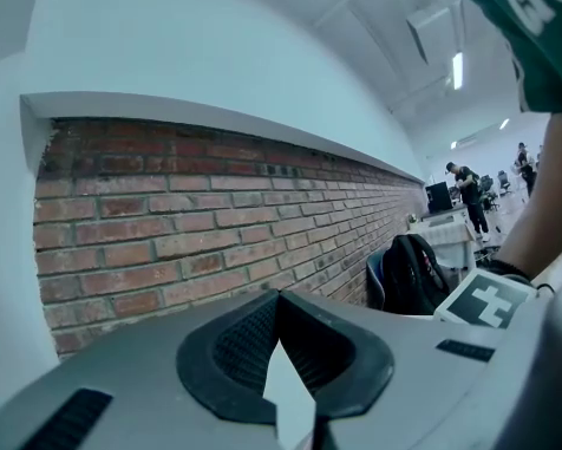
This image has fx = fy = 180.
From the camera's point of view, which is nearer: the point at (346,162) or the brick wall at pixel (188,223)?
Answer: brick wall at pixel (188,223)
I'm wondering how far the brick wall at pixel (188,223) is from the backpack at pixel (412,272). (in centimeters) Round it. Number only.
Answer: 101
Depth check: is the point at (385,213) in front of the backpack at pixel (412,272) from the camera's point of view? (yes/no)
Answer: No.
How far is the point at (413,132) from where the picture was taken, in centimeters? Round it. Number only.
Answer: 322
Estimate how far from the lens the point at (341,256) is. (in centimeters) Round it. Number only.
Answer: 87
Quick one: the point at (265,57) or the point at (433,204), which is farther out from the camera?
Answer: point at (433,204)
In this picture, how far from the camera is the point at (167,216), in centimeters? Round it. Number only.
Answer: 42
